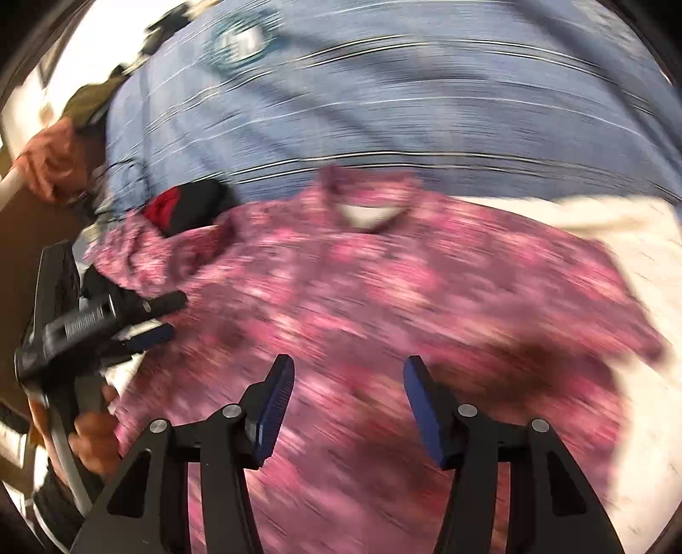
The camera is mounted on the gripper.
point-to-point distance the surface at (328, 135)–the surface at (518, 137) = 226 mm.
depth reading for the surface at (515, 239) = 203 mm.
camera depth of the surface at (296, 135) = 286 mm.
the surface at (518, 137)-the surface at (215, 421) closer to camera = The surface at (215, 421).
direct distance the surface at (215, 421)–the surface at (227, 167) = 371 mm.
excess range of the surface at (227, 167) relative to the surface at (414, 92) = 108 mm.
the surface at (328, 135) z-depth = 277 mm.
